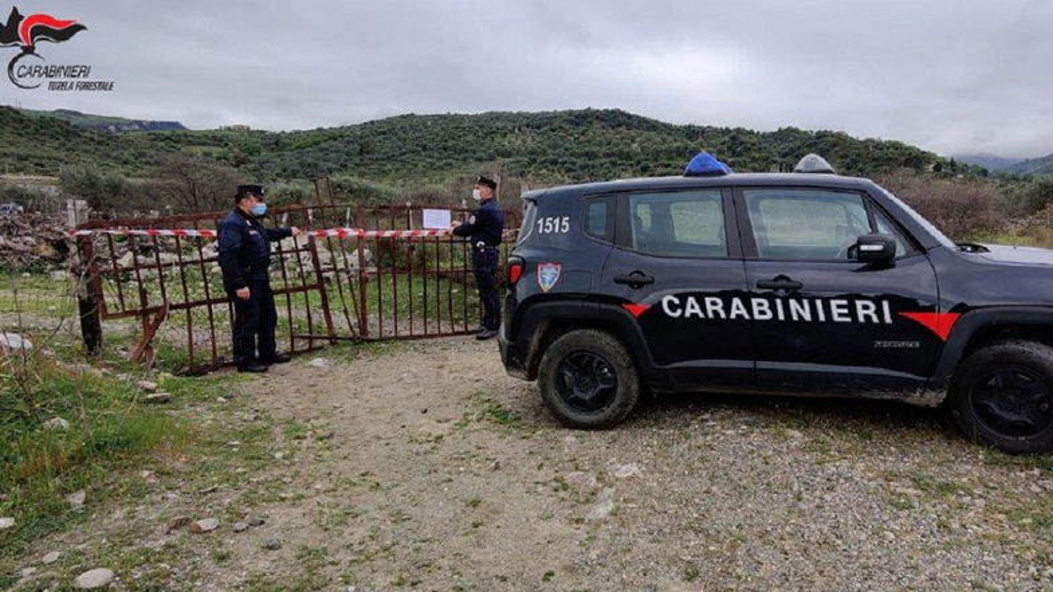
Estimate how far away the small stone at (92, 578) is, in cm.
289.3
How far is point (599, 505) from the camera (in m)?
3.477
